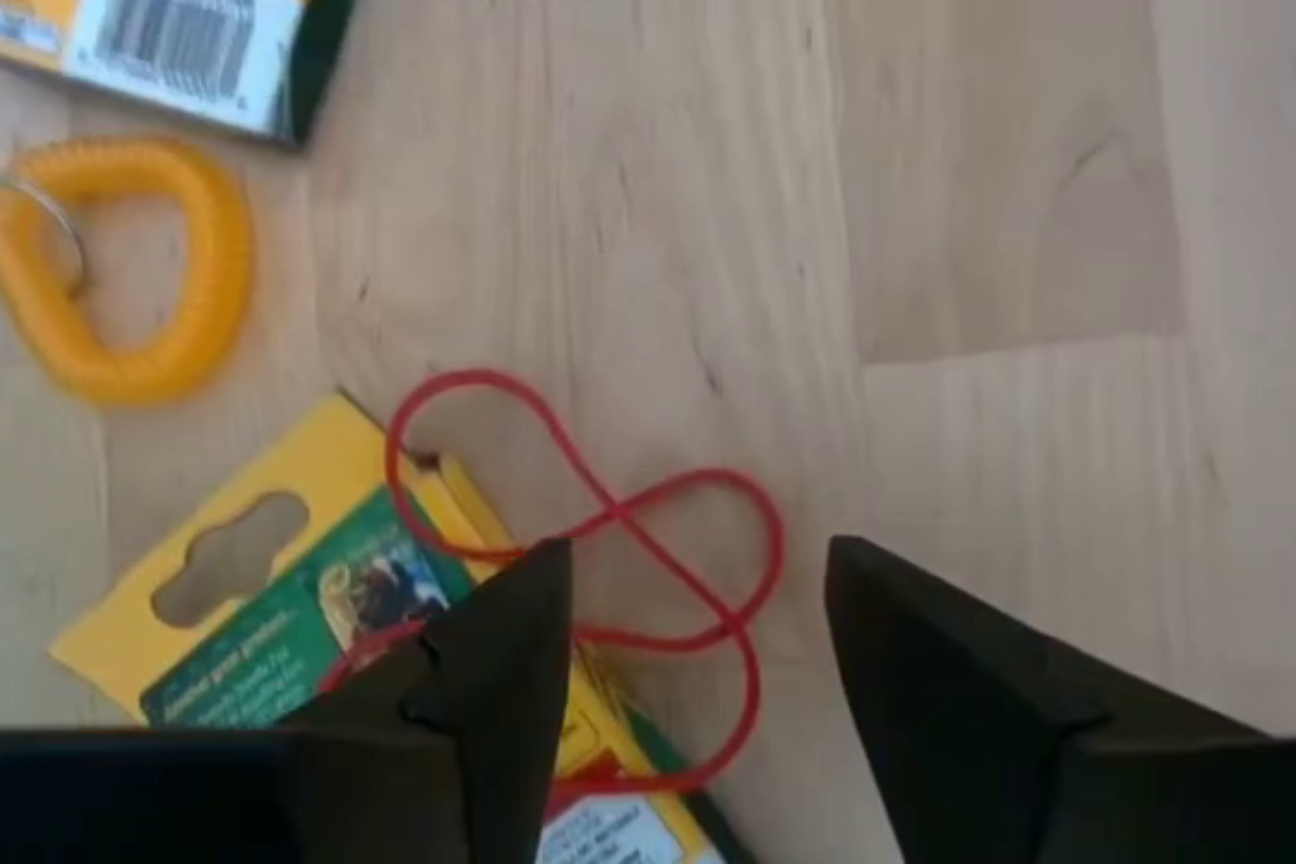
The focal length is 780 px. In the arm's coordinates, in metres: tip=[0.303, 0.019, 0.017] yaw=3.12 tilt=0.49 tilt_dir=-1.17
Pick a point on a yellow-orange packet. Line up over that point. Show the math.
Yellow-orange packet: pixel (296, 630)
Spot straight below the gripper: (712, 559)
Error right in the image ≈ -0.069 m
Error up in the image ≈ -0.012 m
Image right, in the arm's axes = (cos(yaw), sin(yaw)) = (cos(3.12), sin(3.12)) = (-1.000, 0.022)
Image up, in the arm's axes = (-sin(yaw), cos(yaw)) = (-0.022, -1.000)
Move = error right × image right + error up × image up = -0.069 × (-1.000, 0.022) + (-0.012) × (-0.022, -1.000) = (0.069, 0.010) m
Target = tip + move = (0.303, 0.019) + (0.069, 0.010) = (0.372, 0.029) m
Distance to move = √(0.069² + 0.010²) = 0.070 m
Already lined up (within 0.02 m)? 0.070 ≥ 0.02, so no
